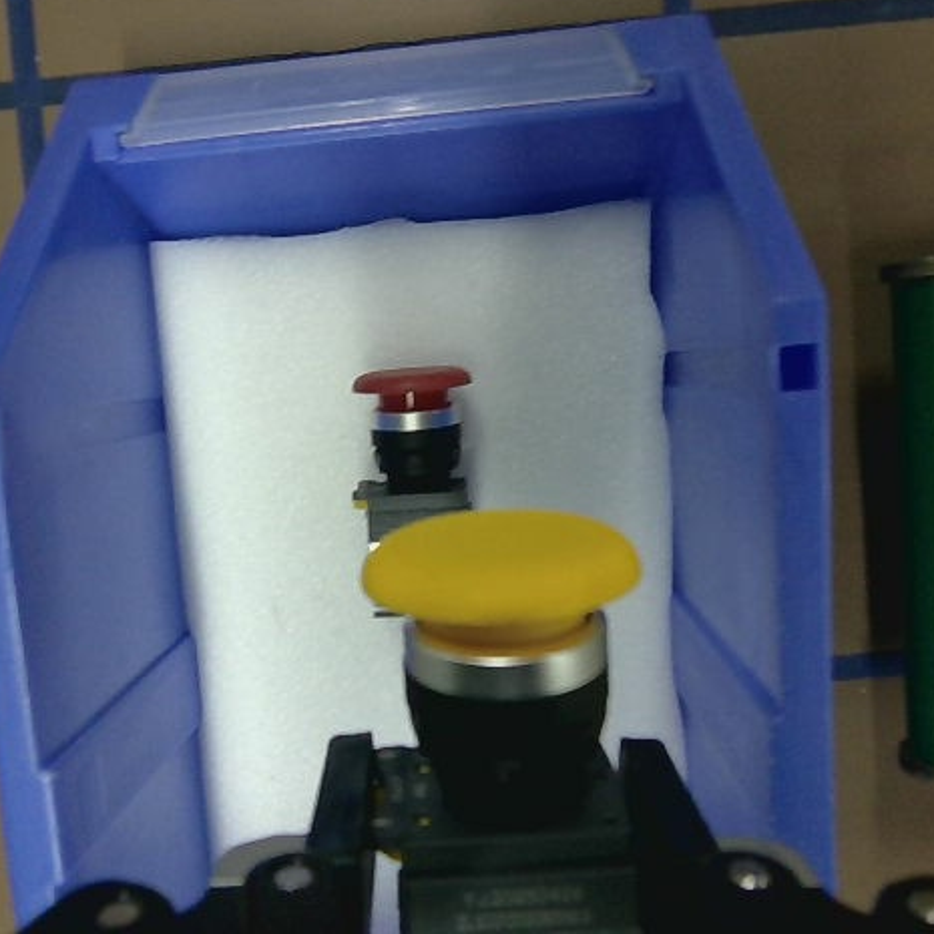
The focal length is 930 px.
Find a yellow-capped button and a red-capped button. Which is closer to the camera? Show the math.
Yellow-capped button: pixel (497, 577), depth ≈ 13.7 cm
Red-capped button: pixel (406, 390), depth ≈ 28.7 cm
Comparison: 13.7 < 28.7
Closer: yellow-capped button
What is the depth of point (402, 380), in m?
0.287
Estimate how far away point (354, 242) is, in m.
0.317
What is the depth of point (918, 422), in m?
0.281
